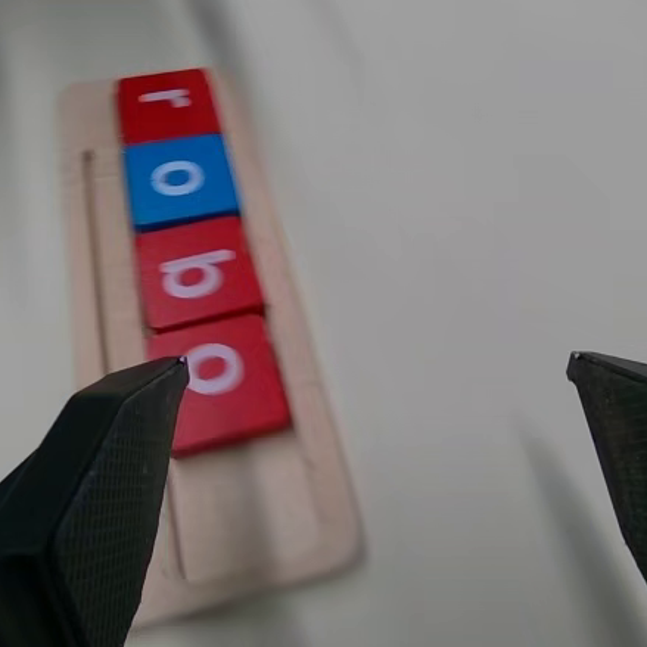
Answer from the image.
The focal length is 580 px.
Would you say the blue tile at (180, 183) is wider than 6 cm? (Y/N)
N.

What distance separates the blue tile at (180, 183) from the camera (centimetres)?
17 cm.

